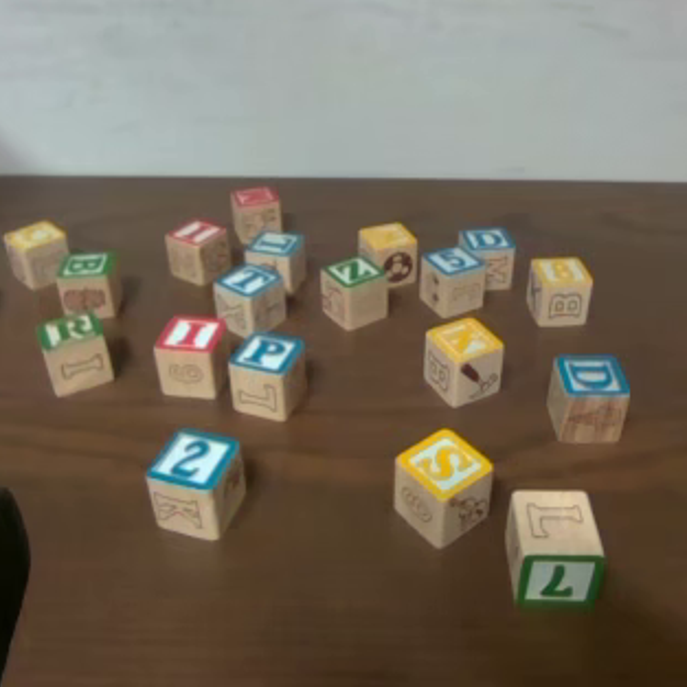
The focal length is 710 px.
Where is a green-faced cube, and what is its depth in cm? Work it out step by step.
Position in the image: (556, 562)
Edge pixels: (555, 492), (555, 606)
Size in pixels = 606 - 492 = 114 px
Actual size ≈ 4.1 cm
Distance from the camera = focal length * actual size / size in pixels = 710 * 4.1 / 114 = 25.5 cm
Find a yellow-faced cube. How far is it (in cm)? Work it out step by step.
Position in the image: (440, 468)
Edge pixels: (406, 449), (477, 521)
Size in pixels = sqrt((477 - 406)^2 + (521 - 449)^2) = 101 px
Actual size ≈ 4.0 cm
Distance from the camera = focal length * actual size / size in pixels = 710 * 4.0 / 101 = 28.1 cm
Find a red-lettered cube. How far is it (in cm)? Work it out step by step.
Position in the image: (192, 347)
Edge pixels: (188, 395), (194, 318)
Size in pixels = sqrt((194 - 188)^2 + (395 - 318)^2) = 77 px
Actual size ≈ 3.9 cm
Distance from the camera = focal length * actual size / size in pixels = 710 * 3.9 / 77 = 36.0 cm
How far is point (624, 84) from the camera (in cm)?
56.7
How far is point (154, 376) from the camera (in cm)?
38.4
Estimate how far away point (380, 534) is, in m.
0.293
